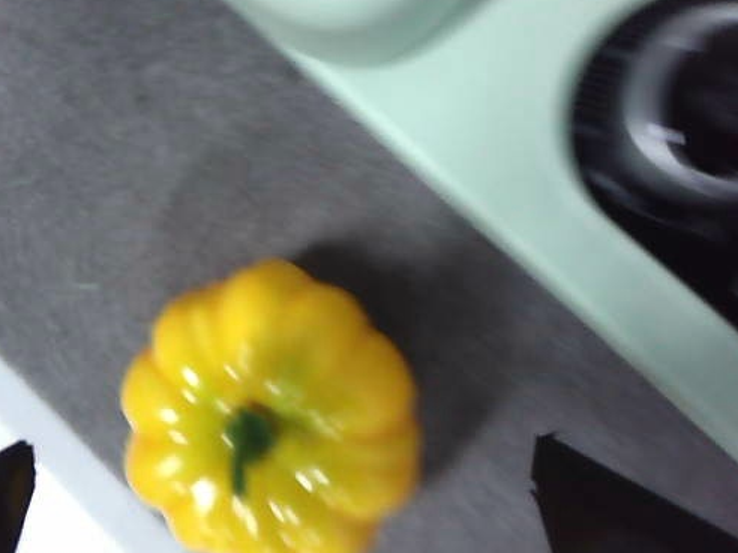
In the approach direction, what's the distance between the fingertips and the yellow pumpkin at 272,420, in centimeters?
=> 4.3
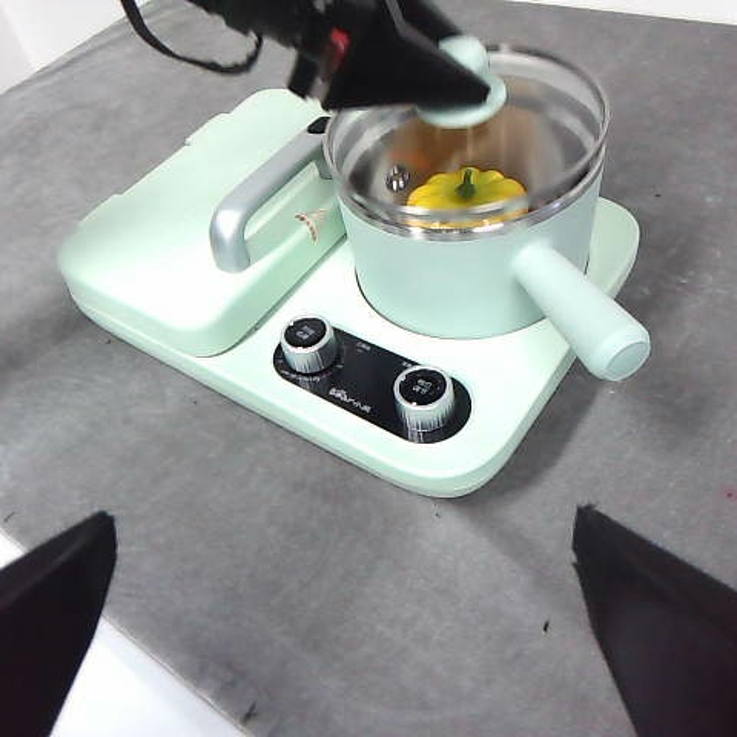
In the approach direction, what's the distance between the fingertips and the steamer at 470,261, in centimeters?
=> 26.7
